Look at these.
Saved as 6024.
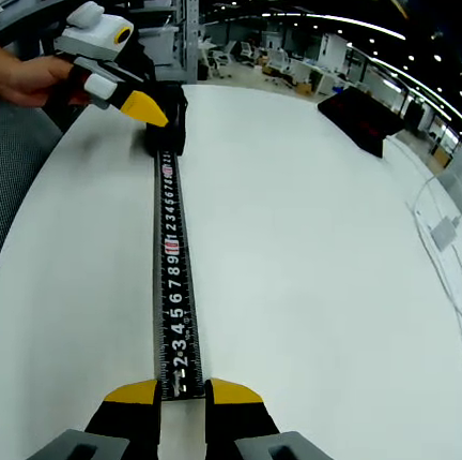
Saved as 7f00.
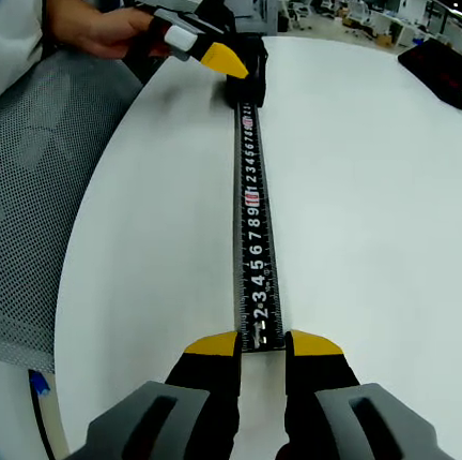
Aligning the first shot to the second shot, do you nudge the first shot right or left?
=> Right.
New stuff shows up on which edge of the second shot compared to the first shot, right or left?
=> Left.
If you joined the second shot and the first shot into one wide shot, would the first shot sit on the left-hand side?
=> No.
